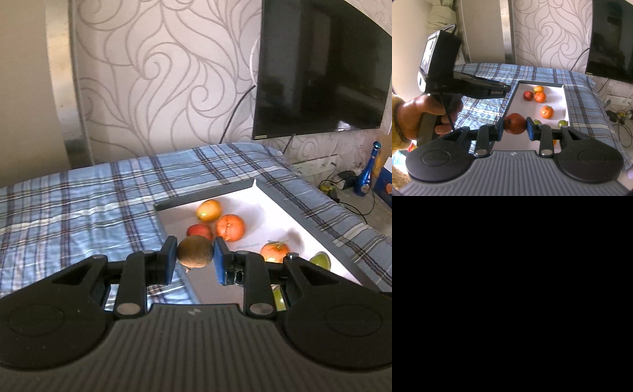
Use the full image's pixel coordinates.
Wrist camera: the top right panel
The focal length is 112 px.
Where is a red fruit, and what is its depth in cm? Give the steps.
Position in the image: (515, 123)
Edges: (515, 112), (515, 134)
Size in pixels = 134 - 112 = 22 px
Real size ≈ 2.6 cm
Distance = focal length * real size / size in pixels = 112 * 2.6 / 22 = 13.2 cm
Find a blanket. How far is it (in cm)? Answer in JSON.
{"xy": [577, 100], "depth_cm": 36.3}
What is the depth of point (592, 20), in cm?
37.2
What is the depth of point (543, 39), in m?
0.598
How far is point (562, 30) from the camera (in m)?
0.531
